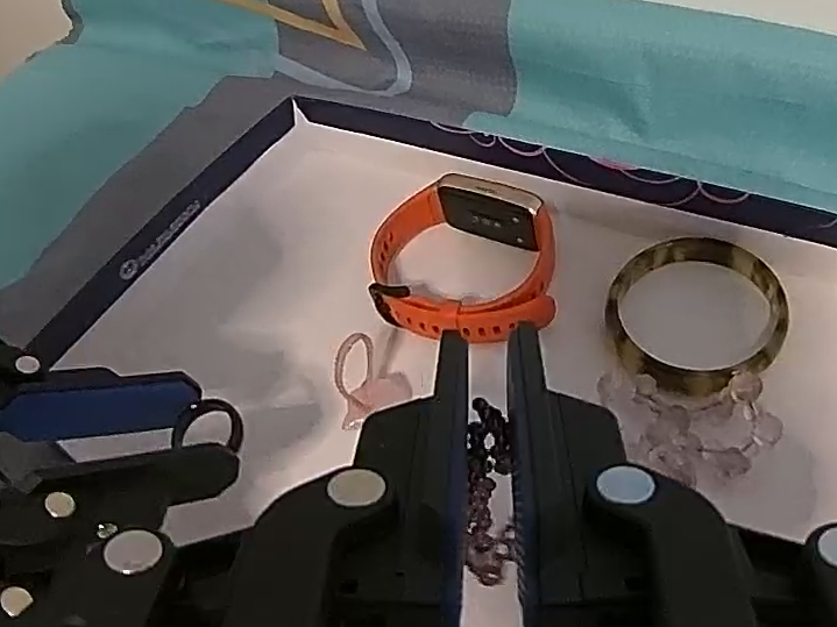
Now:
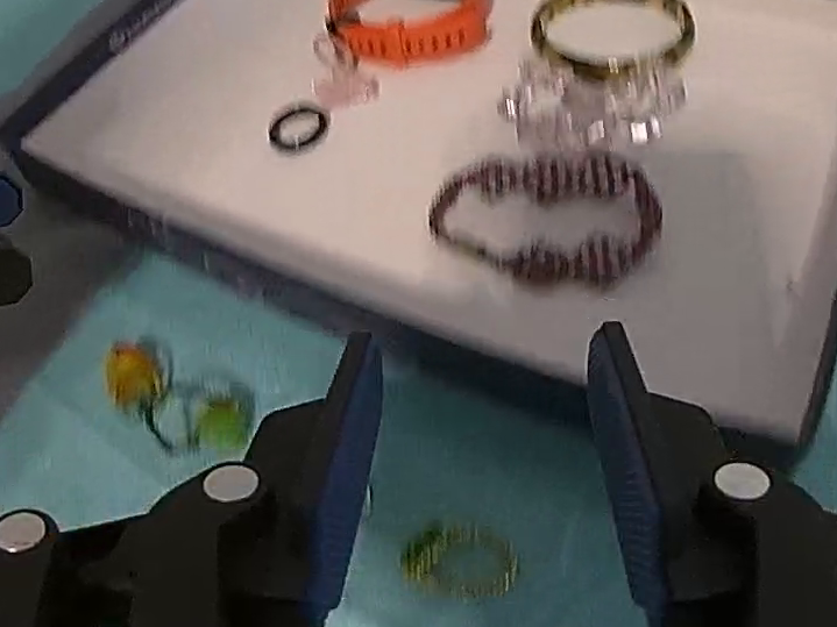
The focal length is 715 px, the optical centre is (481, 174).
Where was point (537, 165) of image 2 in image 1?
hidden
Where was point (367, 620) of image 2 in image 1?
out of view
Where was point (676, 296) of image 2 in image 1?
out of view
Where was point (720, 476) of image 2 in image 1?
on the gripper
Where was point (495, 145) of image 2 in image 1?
hidden
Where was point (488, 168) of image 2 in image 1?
hidden
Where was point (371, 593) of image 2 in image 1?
out of view
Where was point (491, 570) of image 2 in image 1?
out of view
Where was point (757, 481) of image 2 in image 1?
on the gripper
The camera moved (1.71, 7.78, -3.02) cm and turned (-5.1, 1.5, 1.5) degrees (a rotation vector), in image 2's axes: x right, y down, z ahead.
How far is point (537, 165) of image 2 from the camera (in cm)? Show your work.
Match in image 1: hidden, so can't triangulate
Depth: about 21.5 cm
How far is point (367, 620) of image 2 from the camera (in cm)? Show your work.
Match in image 1: out of view, so can't triangulate
Depth: about 13.6 cm
